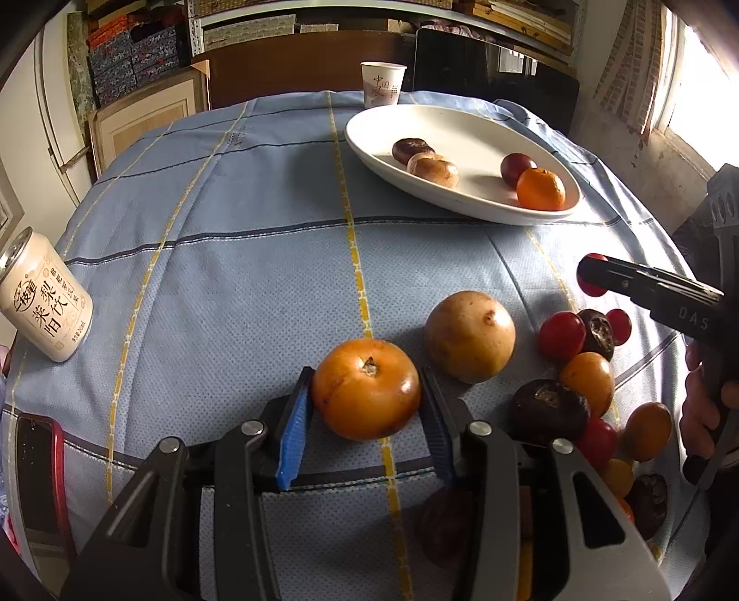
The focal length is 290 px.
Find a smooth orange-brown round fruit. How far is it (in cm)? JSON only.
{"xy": [365, 389], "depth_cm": 10.0}
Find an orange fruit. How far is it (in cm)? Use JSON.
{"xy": [540, 188], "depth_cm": 19.3}
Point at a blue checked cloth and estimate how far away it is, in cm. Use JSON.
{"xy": [208, 245], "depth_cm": 18.6}
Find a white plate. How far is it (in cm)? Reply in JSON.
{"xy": [475, 143], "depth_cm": 31.5}
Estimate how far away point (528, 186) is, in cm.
20.0
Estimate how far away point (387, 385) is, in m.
0.10
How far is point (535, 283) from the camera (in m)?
0.18
